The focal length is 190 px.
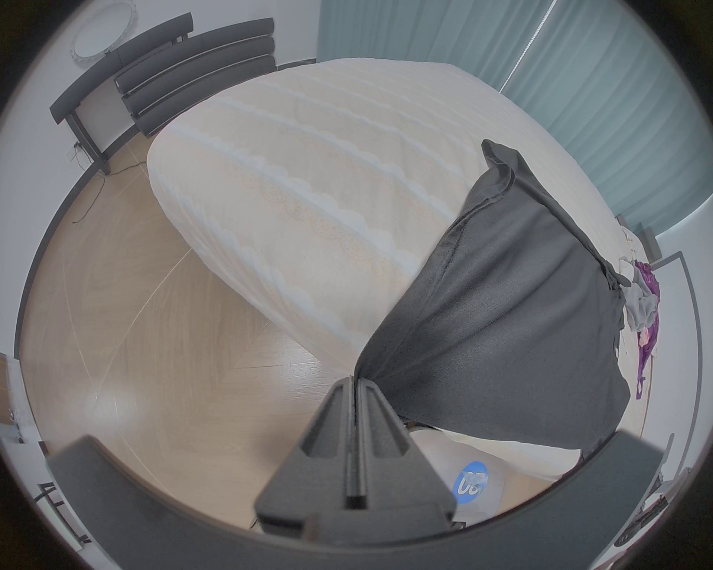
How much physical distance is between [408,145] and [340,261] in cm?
17.8

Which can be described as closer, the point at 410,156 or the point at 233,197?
the point at 233,197

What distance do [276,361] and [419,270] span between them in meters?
0.497

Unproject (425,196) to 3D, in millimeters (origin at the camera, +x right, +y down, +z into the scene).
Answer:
(69, -88, 175)

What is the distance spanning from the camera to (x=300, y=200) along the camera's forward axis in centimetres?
15.0

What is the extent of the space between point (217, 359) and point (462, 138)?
0.763 metres

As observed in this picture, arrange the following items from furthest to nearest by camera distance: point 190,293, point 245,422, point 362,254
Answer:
point 190,293
point 245,422
point 362,254

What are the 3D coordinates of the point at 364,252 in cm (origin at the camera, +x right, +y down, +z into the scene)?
(0.6, -2.5, 14.6)

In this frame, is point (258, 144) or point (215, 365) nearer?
point (258, 144)

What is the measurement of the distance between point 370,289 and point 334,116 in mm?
233

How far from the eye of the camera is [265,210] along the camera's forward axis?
145 millimetres

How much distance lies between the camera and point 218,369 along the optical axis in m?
0.453

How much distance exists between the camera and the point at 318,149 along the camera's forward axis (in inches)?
6.73

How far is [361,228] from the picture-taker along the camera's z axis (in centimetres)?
15.1

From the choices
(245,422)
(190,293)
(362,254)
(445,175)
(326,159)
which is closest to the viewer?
(362,254)

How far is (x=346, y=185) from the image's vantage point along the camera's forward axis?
6.34 inches

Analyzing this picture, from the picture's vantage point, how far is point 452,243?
0.510 feet

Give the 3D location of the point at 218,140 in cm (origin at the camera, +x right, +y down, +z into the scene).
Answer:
(-16.0, -16.7, 16.0)

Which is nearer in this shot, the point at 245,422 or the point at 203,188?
the point at 203,188

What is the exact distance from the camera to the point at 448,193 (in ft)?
0.601

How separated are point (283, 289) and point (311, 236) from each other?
1.84 inches

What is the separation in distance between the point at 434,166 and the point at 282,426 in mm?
663

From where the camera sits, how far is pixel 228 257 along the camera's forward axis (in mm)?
176
